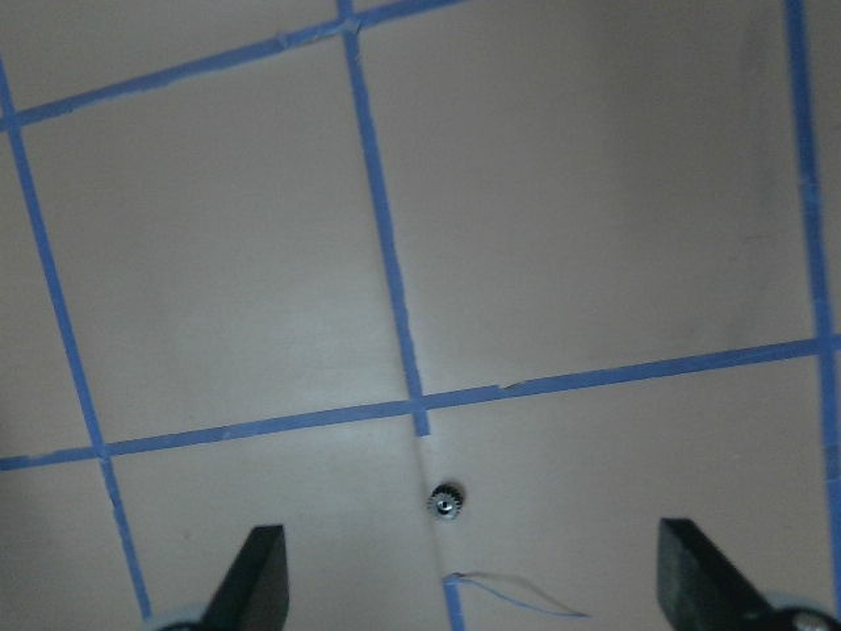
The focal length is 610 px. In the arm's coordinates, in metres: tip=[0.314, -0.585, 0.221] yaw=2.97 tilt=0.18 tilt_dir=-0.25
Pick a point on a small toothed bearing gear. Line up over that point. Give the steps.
Small toothed bearing gear: pixel (444, 502)
Spot straight below the gripper: (507, 369)
Offset right in the image ≈ -0.043 m
Offset up in the image ≈ -0.091 m
Image right, in the arm's axes = (cos(yaw), sin(yaw)) = (cos(2.97), sin(2.97)) = (-0.985, 0.171)
Image up, in the arm's axes = (-sin(yaw), cos(yaw)) = (-0.171, -0.985)
Move = offset right × image right + offset up × image up = -0.043 × (-0.985, 0.171) + (-0.091) × (-0.171, -0.985) = (0.058, 0.082) m
Goal = tip + move = (0.314, -0.585) + (0.058, 0.082) = (0.372, -0.503) m
Distance to move = √(0.058² + 0.082²) = 0.100 m
Lined up to begin with (within 0.02 m)? 0.100 ≥ 0.02, so no
